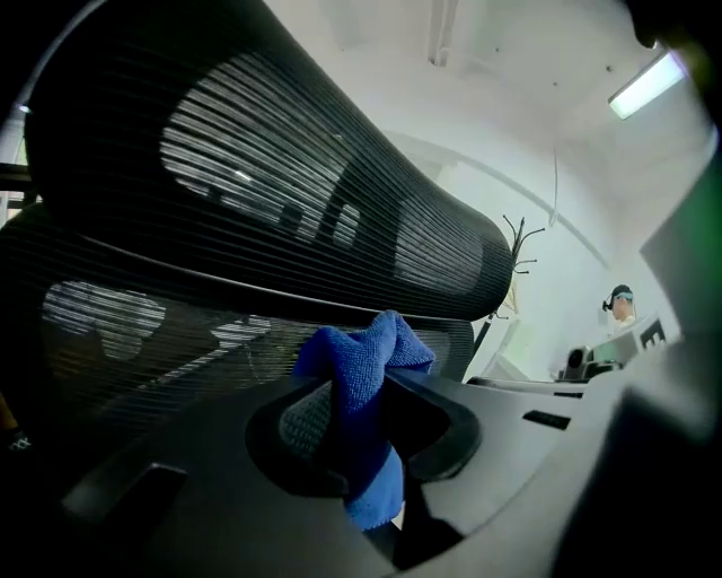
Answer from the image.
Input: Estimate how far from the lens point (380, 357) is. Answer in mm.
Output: The depth is 85 millimetres.
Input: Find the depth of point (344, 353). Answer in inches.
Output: Point (344, 353) sits about 3.2 inches away.
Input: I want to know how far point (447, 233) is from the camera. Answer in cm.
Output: Roughly 14.8 centimetres from the viewpoint.
